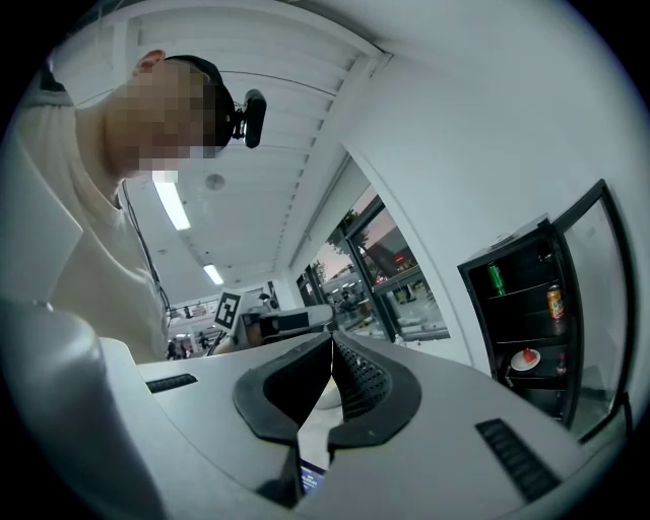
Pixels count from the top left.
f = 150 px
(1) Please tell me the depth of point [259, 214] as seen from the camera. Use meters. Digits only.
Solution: 2.322
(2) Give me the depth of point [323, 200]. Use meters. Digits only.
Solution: 2.108
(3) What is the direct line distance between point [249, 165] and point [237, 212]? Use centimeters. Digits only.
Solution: 84.4
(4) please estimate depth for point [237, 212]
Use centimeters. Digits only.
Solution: 206.9
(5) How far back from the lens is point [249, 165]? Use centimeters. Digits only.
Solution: 149.2
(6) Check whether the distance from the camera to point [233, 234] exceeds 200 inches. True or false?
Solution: False.
